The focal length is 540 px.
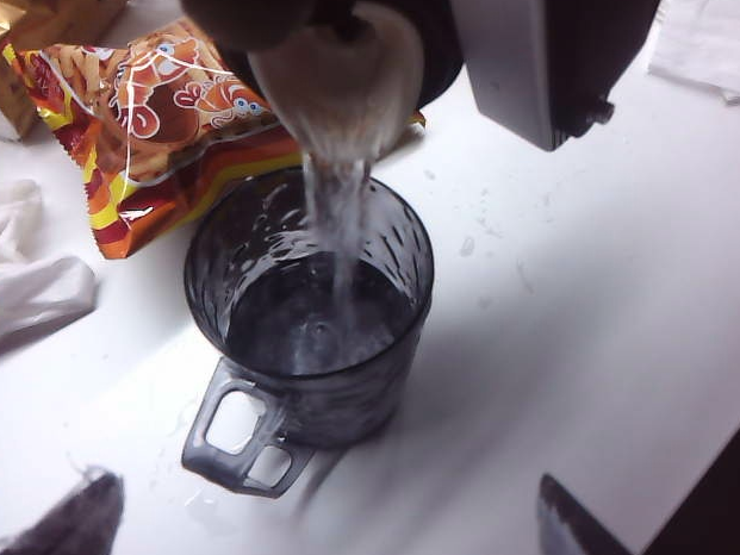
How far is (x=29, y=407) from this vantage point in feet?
0.780

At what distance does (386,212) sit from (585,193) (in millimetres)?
162

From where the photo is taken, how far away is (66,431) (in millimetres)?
233

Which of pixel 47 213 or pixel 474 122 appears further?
pixel 474 122

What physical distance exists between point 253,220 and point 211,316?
0.036 metres

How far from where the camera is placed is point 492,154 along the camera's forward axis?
314 millimetres

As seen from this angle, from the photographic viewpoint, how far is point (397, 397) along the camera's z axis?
0.720ft

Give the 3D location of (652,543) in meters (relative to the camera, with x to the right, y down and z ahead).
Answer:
(0.112, 0.106, 0.215)

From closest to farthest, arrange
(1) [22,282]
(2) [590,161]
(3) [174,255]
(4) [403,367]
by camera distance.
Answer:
1. (4) [403,367]
2. (1) [22,282]
3. (3) [174,255]
4. (2) [590,161]

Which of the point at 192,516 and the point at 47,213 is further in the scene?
the point at 47,213

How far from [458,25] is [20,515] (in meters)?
0.239

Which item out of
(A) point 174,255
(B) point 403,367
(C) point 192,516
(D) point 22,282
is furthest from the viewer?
(A) point 174,255

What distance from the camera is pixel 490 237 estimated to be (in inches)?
11.24

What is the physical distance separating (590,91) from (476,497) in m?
0.165

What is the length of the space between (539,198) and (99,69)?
0.744 ft

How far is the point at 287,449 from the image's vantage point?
0.734 feet

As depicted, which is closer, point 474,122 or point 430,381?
point 430,381

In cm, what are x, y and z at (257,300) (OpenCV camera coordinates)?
(-4.6, 1.0, 22.3)

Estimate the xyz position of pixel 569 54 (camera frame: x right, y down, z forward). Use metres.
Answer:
(0.041, -0.047, 0.113)

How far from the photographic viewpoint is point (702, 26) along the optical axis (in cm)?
36.3

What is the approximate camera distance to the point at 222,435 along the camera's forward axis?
0.764 ft

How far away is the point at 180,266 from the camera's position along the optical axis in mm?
273

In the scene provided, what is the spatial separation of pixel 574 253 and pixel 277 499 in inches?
7.39
